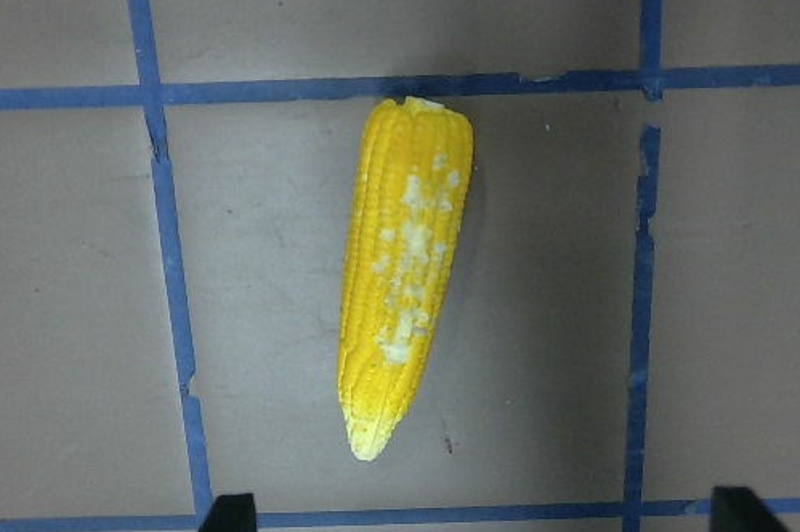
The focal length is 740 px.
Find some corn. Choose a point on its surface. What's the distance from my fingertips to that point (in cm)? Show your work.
Where the fingertips would meet: at (477, 508), depth ≈ 16.0 cm
Corn: at (417, 143), depth ≈ 30.2 cm
Forward = object depth - fingertip depth = 30.2 - 16.0 = 14.2 cm
Right of the fingertips ≈ -1.4 cm
Down from the fingertips ≈ -9.7 cm
Straight-line distance = sqrt(forward^2 + right^2 + down^2) = sqrt(14.2^2 + (-1.4)^2 + (-9.7)^2) = 17.3 cm
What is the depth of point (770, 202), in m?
0.35
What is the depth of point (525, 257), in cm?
36.0
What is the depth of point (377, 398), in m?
0.34
